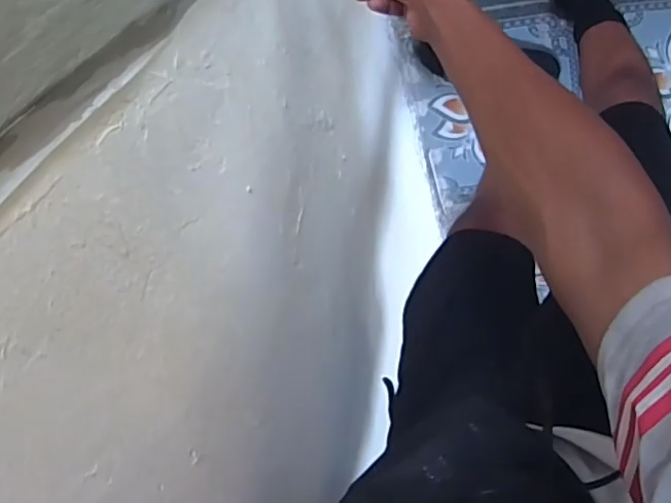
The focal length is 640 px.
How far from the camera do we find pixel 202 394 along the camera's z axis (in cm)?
39.5

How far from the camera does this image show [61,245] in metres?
0.282

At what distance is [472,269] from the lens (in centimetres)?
69.7

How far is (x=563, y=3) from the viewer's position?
3.208ft

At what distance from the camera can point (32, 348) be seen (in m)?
0.258

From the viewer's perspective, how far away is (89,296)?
30.0 cm

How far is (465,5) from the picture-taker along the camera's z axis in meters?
0.460
